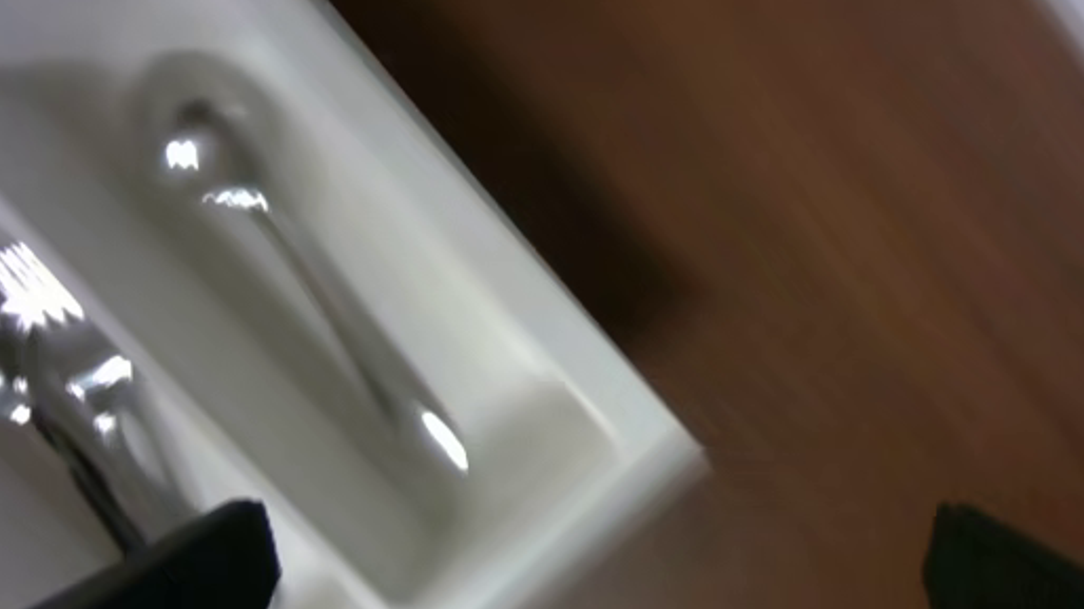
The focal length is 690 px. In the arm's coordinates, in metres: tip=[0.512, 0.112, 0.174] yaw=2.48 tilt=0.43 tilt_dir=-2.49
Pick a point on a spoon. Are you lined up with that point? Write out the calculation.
Spoon: pixel (304, 300)
Going straight down, the gripper lands at: (543, 367)
Gap right in the picture ≈ -0.093 m
Gap up in the picture ≈ 0.027 m
Picture right, in the arm's axes = (cos(yaw), sin(yaw)) = (cos(2.48), sin(2.48)) = (-0.789, 0.614)
Picture up, in the arm's axes = (-sin(yaw), cos(yaw)) = (-0.614, -0.789)
Move = gap right × picture right + gap up × picture up = -0.093 × (-0.789, 0.614) + 0.027 × (-0.614, -0.789) = (0.057, -0.078) m
New position = tip + move = (0.512, 0.112) + (0.057, -0.078) = (0.569, 0.034) m
Distance to move = √(0.057² + (-0.078)²) = 0.097 m
Lined up (within 0.02 m)? 0.097 ≥ 0.02, so no
